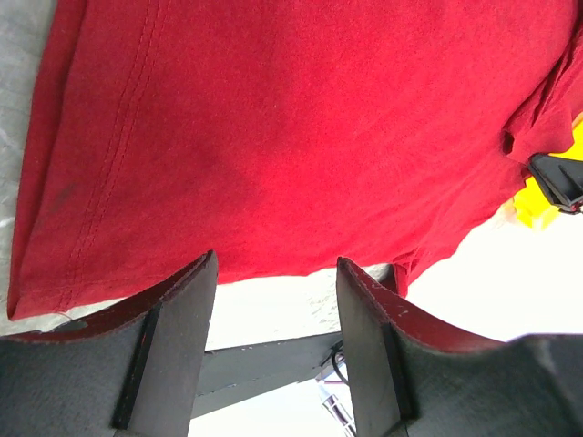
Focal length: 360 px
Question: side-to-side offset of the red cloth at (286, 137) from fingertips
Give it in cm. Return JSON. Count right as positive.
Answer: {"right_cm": 0.3}

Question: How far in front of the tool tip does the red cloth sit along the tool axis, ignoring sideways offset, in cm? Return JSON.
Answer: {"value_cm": 7.5}

